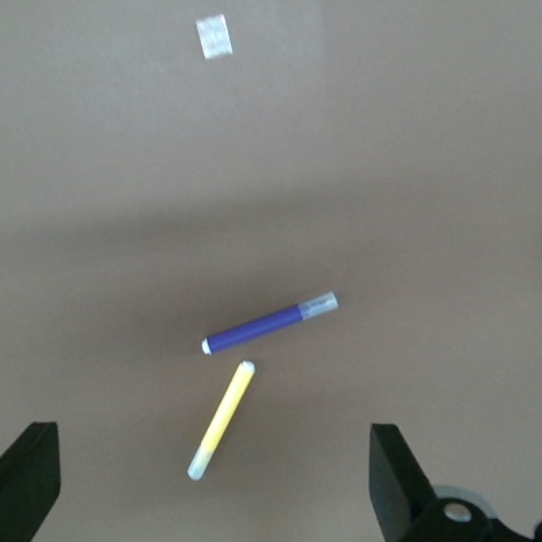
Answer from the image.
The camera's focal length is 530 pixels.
quick one: does the small pale tape square move right or left to get to the purple pen at <323, 304>? Answer in JSON. Answer: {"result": "right"}
Which way in the image should the gripper move, vertically, to back off from the small pale tape square? Reply with up or down. Answer in JSON. Answer: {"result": "down"}
with the purple pen at <323, 304> as reference, is the small pale tape square up or down in the image
Answer in JSON. Answer: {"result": "up"}
Picture-wise, does getting the yellow pen at <246, 370> to the small pale tape square require moving it down or up? Answer in JSON. Answer: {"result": "up"}
If the gripper moves 700 mm forward, will its fingertips overshoot the purple pen at <323, 304>? Answer in JSON. Answer: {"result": true}
